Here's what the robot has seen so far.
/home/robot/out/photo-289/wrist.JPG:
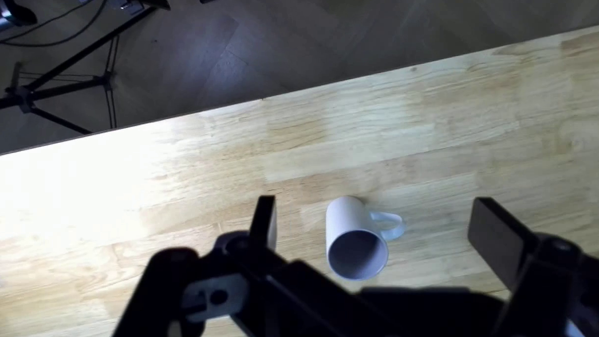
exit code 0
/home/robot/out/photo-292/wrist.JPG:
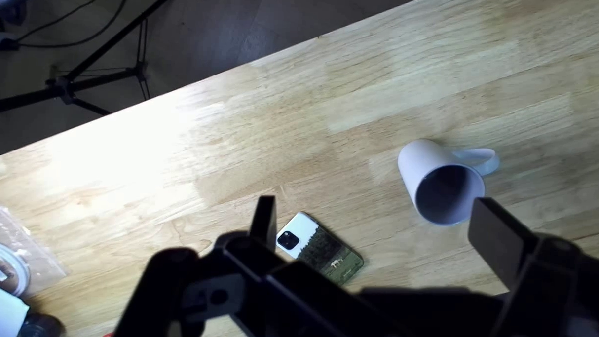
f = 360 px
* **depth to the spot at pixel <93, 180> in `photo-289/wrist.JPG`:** 0.600 m.
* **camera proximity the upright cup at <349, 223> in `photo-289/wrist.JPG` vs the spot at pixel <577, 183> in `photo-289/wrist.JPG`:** The upright cup at <349, 223> in `photo-289/wrist.JPG`.
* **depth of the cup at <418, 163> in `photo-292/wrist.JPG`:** 0.463 m.
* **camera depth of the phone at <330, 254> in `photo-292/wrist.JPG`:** 0.606 m.
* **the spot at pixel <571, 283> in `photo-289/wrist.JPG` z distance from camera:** 0.089 m.
